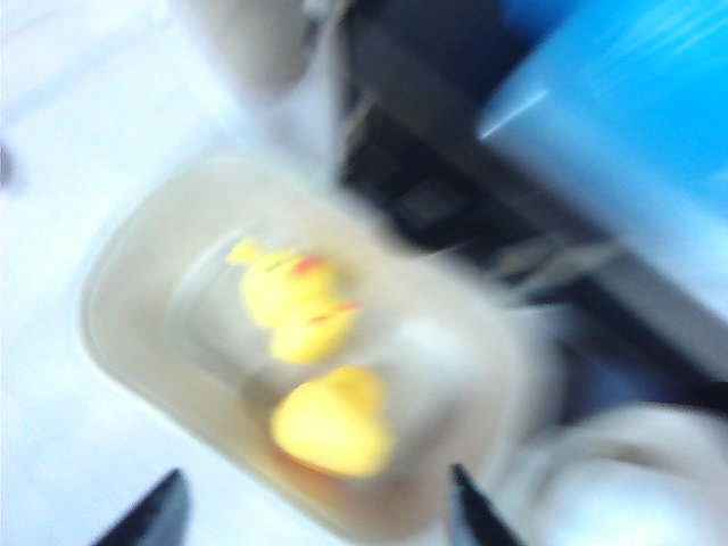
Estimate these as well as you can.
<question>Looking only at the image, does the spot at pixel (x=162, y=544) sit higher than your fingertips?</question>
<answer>No.</answer>
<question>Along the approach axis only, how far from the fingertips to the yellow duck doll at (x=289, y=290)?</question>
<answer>11.9 cm.</answer>
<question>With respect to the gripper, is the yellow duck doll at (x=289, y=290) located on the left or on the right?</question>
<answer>Left.</answer>
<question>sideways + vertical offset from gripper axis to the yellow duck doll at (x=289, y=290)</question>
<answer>2.8 cm to the left; 3.9 cm down.</answer>
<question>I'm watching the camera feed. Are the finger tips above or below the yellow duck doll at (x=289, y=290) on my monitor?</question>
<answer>Below.</answer>
